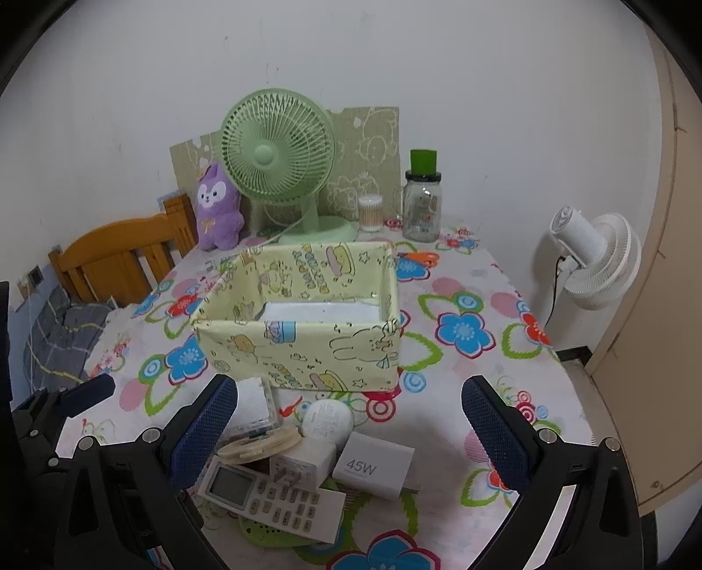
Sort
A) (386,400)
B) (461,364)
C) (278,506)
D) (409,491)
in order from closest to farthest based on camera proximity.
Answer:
(278,506) < (409,491) < (386,400) < (461,364)

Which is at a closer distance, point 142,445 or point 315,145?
point 142,445

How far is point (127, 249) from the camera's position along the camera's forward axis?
26.15 inches

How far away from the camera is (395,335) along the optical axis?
0.21 m

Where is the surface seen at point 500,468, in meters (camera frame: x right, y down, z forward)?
(0.052, 0.057, 0.068)

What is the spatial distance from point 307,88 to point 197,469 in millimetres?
667

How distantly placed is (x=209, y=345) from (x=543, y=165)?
2.746 ft

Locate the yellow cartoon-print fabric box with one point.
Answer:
(302, 322)

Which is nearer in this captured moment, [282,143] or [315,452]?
[315,452]

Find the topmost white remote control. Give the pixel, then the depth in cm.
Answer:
[272,497], 16.1 cm

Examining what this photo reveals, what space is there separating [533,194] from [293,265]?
0.68 meters

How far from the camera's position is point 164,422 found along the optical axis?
239 mm

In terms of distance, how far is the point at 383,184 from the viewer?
23.97 inches

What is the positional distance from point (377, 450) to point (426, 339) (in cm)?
16.4

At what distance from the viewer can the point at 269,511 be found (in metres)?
0.15

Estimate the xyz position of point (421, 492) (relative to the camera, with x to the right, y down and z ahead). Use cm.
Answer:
(6.1, 16.2, 17.9)

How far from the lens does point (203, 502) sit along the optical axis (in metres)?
0.17

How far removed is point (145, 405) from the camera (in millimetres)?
256

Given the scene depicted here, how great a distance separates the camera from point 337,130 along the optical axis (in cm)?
53.0
